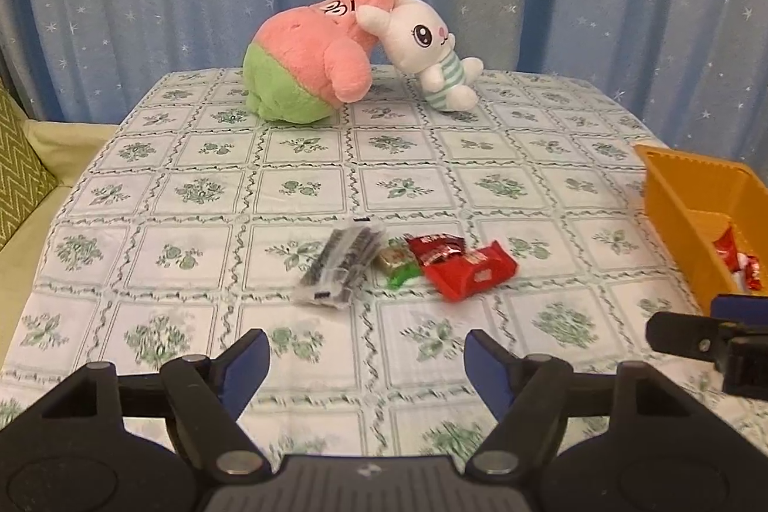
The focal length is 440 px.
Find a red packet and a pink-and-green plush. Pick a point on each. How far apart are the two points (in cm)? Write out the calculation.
Red packet: at (469, 273), depth: about 31.1 cm
Pink-and-green plush: at (307, 61), depth: about 45.1 cm
Difference across the image: about 25.6 cm
Depth difference = 45.1 - 31.1 = 14.0 cm
Straight-line distance = sqrt(difference across the image^2 + depth difference^2) = sqrt(25.6^2 + 14.0^2) = 29.2 cm
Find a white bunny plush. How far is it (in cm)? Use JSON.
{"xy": [414, 35], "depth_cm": 48.4}
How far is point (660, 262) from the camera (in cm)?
36.0
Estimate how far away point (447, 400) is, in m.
0.26
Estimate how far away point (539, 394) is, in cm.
8.0
